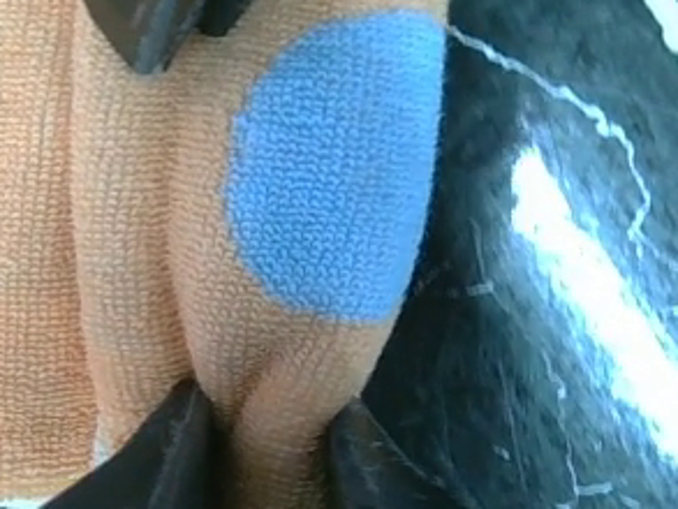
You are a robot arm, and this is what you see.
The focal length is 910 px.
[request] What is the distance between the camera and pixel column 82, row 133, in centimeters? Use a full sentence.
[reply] The camera's distance to pixel column 82, row 133 comes out to 13.8 cm.
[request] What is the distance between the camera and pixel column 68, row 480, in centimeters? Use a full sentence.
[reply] The camera's distance to pixel column 68, row 480 comes out to 15.1 cm.
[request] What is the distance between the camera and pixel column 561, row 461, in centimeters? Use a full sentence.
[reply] The camera's distance to pixel column 561, row 461 comes out to 15.3 cm.
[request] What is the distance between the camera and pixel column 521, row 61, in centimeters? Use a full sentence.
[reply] The camera's distance to pixel column 521, row 61 comes out to 14.7 cm.
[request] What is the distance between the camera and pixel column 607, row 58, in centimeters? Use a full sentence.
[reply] The camera's distance to pixel column 607, row 58 comes out to 14.5 cm.
